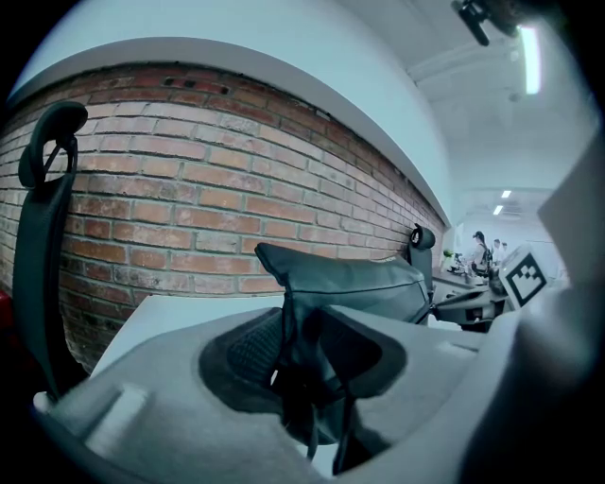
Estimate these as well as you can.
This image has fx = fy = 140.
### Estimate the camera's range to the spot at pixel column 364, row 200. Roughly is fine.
about 24 inches

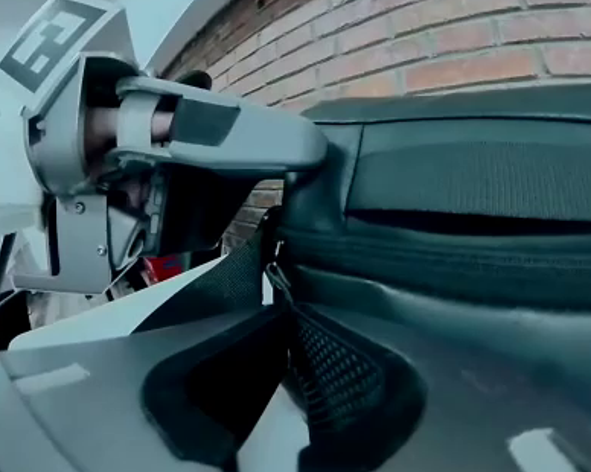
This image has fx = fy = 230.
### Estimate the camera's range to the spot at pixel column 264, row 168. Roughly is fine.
about 4 inches

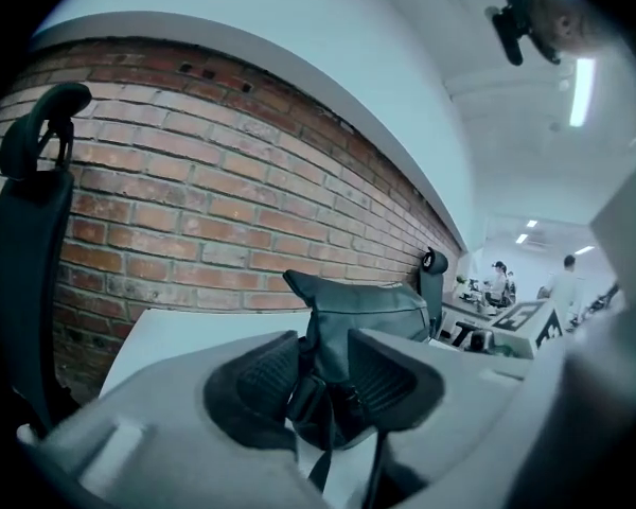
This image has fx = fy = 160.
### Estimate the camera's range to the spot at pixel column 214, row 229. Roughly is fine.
about 14 inches

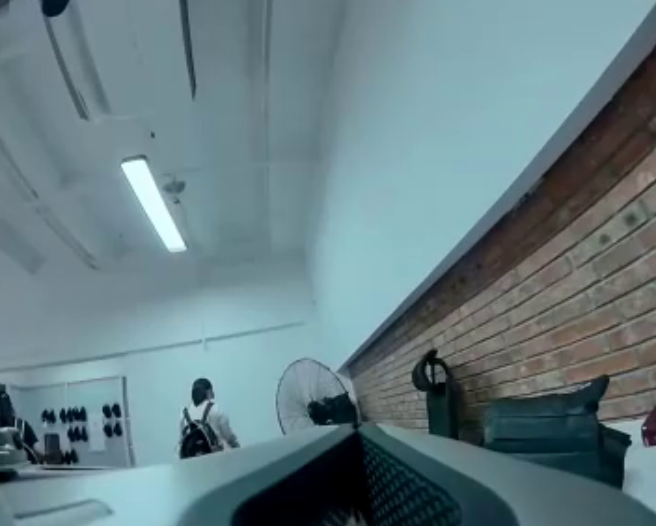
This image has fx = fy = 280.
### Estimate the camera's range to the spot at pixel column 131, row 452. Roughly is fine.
about 97 inches

